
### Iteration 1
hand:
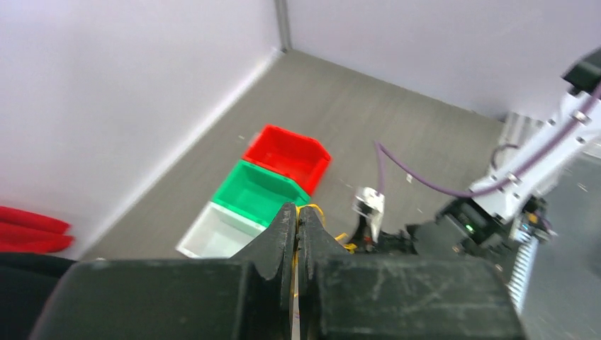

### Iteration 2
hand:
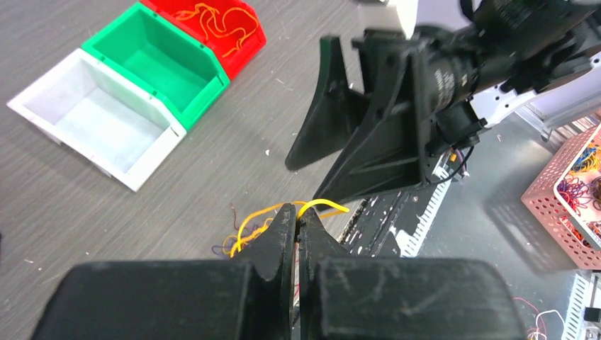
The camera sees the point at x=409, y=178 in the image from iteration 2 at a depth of 22 centimetres.
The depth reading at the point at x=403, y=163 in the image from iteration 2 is 21 centimetres.

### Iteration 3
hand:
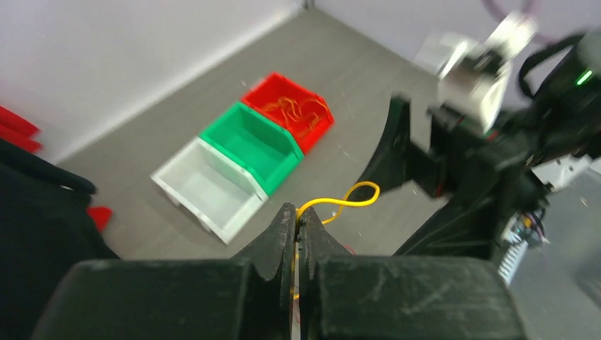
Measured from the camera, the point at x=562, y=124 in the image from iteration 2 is 76 centimetres away.
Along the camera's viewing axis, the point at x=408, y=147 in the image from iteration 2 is 22 centimetres out.
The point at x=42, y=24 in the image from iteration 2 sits 51 centimetres from the camera.
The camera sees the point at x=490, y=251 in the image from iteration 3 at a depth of 24 centimetres.
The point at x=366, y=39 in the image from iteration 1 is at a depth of 89 centimetres.
